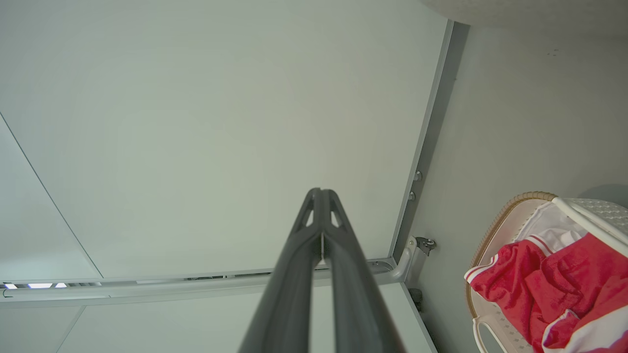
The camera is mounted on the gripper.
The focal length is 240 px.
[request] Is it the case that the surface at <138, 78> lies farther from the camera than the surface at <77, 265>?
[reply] no
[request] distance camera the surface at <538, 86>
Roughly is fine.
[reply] 48 cm
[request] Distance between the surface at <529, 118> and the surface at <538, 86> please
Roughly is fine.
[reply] 7 cm
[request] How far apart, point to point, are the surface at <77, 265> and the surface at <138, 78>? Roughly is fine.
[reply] 78 cm
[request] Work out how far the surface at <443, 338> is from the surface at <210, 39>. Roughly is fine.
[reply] 120 cm
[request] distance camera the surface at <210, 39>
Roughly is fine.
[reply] 60 cm
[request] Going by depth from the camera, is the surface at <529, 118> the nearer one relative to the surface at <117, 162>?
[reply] yes
